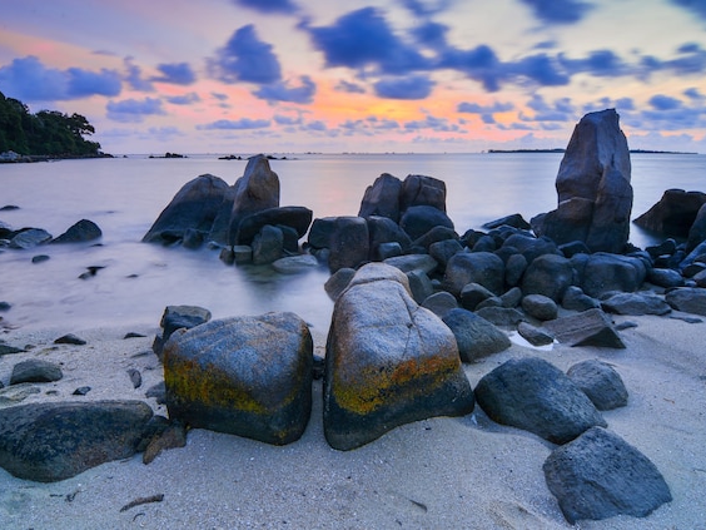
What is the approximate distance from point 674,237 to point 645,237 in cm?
85

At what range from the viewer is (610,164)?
11336 mm

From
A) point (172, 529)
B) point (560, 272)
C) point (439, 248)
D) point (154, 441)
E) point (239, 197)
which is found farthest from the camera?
point (239, 197)

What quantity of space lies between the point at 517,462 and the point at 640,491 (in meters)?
0.65

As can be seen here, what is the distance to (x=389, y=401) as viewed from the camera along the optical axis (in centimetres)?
316

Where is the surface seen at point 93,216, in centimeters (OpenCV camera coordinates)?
(-1024, -192, 1922)

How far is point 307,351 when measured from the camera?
3.57 meters

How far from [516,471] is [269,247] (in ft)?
28.0

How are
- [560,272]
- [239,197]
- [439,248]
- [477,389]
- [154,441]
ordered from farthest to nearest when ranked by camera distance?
[239,197] → [439,248] → [560,272] → [477,389] → [154,441]

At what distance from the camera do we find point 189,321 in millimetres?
5472

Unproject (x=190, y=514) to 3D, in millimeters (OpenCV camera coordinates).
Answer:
(-863, 1325, 2602)

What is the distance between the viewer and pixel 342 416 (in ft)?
10.2

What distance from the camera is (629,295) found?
6775 mm

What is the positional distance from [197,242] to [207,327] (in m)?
9.59

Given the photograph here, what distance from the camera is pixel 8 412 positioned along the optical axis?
311cm

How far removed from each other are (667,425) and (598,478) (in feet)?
4.24

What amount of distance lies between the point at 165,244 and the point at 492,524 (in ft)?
40.0

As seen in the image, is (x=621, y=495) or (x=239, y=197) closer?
(x=621, y=495)

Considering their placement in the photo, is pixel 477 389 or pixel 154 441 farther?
pixel 477 389

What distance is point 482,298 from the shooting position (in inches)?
271

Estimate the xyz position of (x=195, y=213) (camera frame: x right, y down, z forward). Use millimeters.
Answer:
(-4562, -1487, 14188)

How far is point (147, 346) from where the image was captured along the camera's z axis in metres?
5.41

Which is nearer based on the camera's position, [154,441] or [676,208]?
[154,441]
